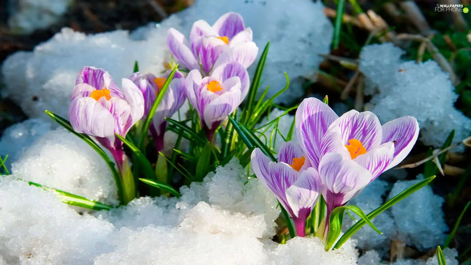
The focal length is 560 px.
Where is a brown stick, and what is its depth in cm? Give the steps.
Pixel: (427, 158)
Edges: (394, 168), (460, 143)
Size in the image = √((460 - 394)² + (168 - 143)²) = 71 px
Actual size ≈ 5.0 cm
Distance from the camera = focal length × actual size / size in the image = 560 × 5.0 / 71 = 39.4 cm
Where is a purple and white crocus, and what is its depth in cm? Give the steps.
Pixel: (106, 114)
Edges: (88, 66), (134, 195)
Size in the image = √((134 - 88)² + (195 - 66)²) = 137 px
Actual size ≈ 8.3 cm
Distance from the camera = focal length × actual size / size in the image = 560 × 8.3 / 137 = 33.9 cm
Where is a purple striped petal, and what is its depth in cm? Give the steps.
Pixel: (313, 126)
Edges: (311, 164), (315, 98)
Size in the image = √((315 - 311)² + (164 - 98)²) = 66 px
Actual size ≈ 3.7 cm
Distance from the camera = focal length × actual size / size in the image = 560 × 3.7 / 66 = 31.4 cm
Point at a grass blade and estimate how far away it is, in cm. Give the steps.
Pixel: (382, 210)
Edges: (334, 245), (434, 176)
Size in the image = √((434 - 334)² + (245 - 176)²) = 121 px
Actual size ≈ 7.1 cm
Distance from the camera = focal length × actual size / size in the image = 560 × 7.1 / 121 = 32.9 cm
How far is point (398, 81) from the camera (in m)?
0.488
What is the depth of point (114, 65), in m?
0.527
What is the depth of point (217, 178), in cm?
37.4
